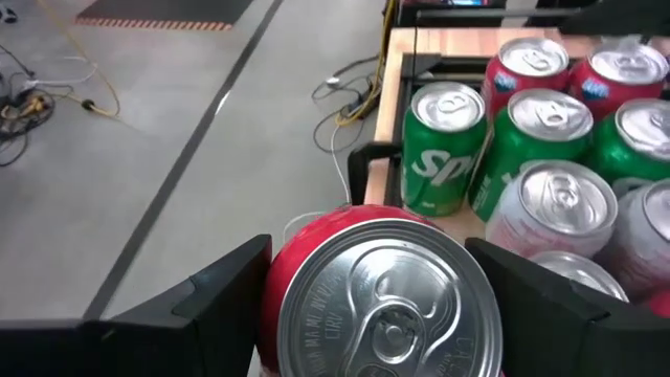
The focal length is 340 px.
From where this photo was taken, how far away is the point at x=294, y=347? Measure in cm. Around 7.4 cm.
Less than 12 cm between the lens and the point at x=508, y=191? No.
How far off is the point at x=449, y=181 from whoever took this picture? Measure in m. 0.282 m or so.
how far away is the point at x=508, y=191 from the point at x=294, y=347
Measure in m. That's roughly 0.191 m.
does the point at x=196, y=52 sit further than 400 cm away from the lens No.
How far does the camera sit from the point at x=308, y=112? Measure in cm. The depth is 172.4 cm.
